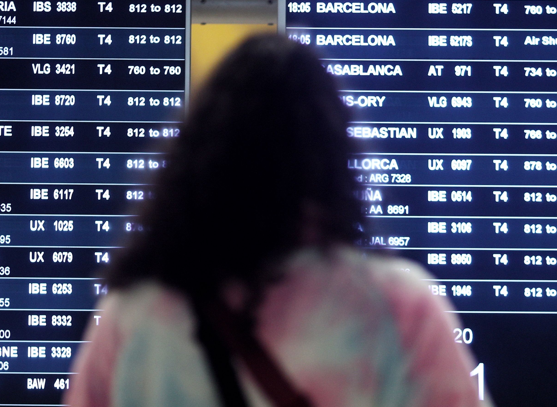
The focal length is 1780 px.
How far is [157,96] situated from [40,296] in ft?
2.31

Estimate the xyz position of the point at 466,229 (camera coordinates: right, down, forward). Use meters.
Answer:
(0.56, 0.08, 5.33)

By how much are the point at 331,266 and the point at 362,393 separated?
0.19m

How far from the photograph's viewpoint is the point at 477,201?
17.5 feet

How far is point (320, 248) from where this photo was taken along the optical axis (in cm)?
242

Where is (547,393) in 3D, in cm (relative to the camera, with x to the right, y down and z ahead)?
(79, 55, 522)

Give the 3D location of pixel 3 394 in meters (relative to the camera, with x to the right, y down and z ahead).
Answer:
(-0.82, 0.57, 5.31)

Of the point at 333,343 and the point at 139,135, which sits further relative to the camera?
the point at 139,135

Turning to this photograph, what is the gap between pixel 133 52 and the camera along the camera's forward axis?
5.44 m

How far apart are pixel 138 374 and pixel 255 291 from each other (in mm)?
211

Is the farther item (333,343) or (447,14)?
(447,14)

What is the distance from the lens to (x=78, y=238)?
17.6ft

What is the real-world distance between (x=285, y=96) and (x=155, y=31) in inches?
119

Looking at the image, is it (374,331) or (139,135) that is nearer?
(374,331)

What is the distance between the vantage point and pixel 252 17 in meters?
6.13

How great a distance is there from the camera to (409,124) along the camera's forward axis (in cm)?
538

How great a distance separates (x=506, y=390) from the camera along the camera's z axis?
5233mm

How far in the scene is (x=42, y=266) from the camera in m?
5.36

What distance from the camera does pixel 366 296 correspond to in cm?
234

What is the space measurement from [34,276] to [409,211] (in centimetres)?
115

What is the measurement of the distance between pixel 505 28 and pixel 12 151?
5.08 ft
